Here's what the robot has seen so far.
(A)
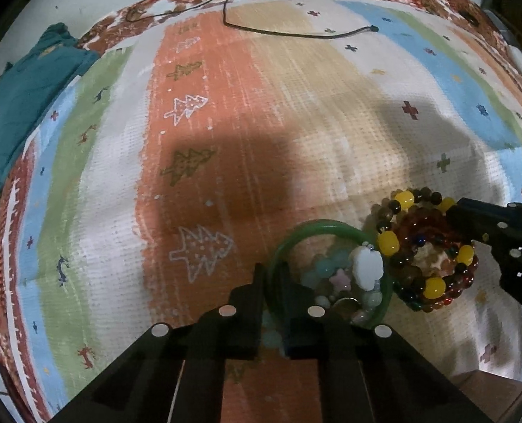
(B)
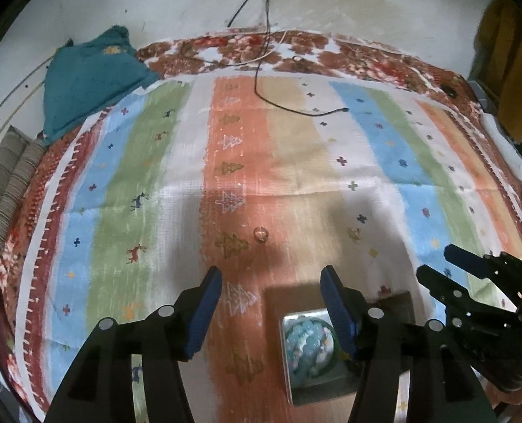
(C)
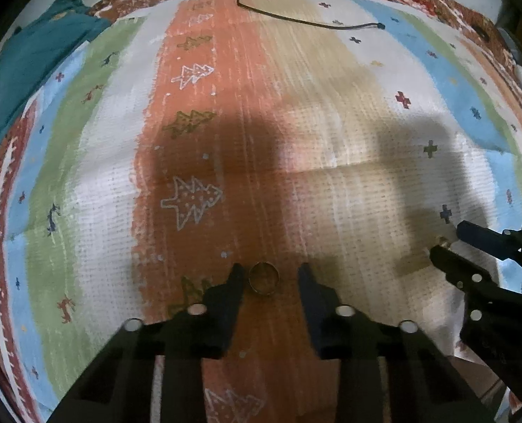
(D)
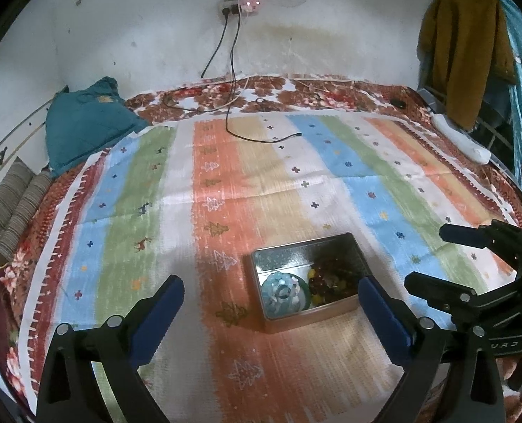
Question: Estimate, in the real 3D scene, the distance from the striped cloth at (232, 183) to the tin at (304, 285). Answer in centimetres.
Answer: about 25.9cm

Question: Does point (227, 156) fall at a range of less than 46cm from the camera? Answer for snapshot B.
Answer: yes

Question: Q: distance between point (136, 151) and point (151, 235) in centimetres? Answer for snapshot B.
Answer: about 19.3cm

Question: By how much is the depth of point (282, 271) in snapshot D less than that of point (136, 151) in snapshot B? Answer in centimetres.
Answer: 5.2cm

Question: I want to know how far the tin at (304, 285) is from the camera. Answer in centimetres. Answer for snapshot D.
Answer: about 29.0cm

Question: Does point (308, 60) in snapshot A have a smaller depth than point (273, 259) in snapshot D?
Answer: yes

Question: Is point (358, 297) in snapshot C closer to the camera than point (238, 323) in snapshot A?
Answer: no

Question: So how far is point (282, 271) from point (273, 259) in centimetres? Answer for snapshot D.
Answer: about 3.7cm

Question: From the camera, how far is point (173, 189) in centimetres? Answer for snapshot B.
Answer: about 30.5cm

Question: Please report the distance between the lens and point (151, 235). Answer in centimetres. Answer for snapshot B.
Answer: about 26.9cm

